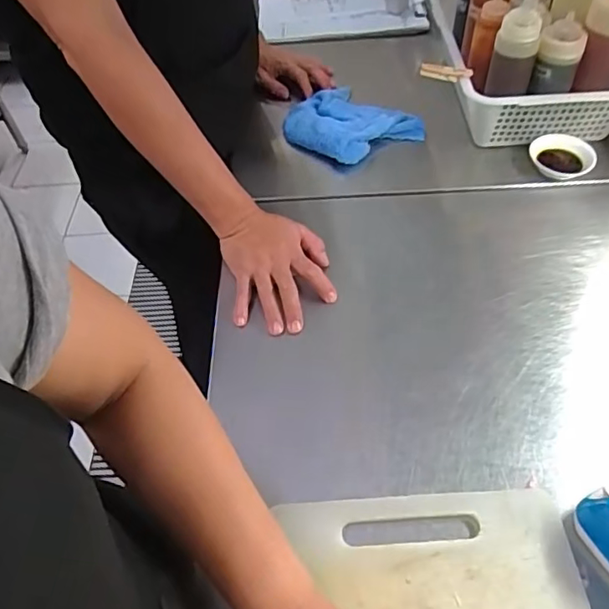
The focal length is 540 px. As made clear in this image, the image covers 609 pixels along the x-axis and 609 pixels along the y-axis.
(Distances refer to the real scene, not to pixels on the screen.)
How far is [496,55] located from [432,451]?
1.754ft

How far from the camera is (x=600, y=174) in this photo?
29.14 inches

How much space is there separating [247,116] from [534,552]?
2.472ft

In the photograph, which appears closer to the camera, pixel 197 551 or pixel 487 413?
pixel 197 551

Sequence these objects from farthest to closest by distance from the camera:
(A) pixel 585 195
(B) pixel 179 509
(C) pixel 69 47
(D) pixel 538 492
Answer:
(A) pixel 585 195 > (C) pixel 69 47 > (D) pixel 538 492 > (B) pixel 179 509

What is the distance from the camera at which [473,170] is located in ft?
2.746

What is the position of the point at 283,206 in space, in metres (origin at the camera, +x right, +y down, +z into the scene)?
(-0.030, -0.140, 0.770)

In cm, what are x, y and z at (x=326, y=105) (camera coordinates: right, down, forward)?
(3.6, -32.0, 86.4)

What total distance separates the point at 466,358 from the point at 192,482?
1.093 feet

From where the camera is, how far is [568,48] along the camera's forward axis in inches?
26.69

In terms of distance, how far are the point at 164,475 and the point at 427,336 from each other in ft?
1.126

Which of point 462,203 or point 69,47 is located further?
point 462,203

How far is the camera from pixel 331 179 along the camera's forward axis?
858 millimetres

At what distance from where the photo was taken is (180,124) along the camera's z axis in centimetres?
60.8

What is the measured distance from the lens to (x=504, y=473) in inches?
20.27

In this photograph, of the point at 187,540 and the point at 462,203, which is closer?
the point at 187,540

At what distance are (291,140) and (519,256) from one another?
386 millimetres

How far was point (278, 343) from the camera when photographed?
0.634m

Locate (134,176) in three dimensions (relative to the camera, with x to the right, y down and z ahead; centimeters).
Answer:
(-24.0, -18.0, 76.5)

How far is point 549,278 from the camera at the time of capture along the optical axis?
64.7 cm

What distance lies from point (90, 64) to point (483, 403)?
53.0 cm

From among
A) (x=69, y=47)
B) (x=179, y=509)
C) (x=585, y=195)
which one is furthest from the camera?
(x=585, y=195)

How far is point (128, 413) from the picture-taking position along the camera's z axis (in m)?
0.386
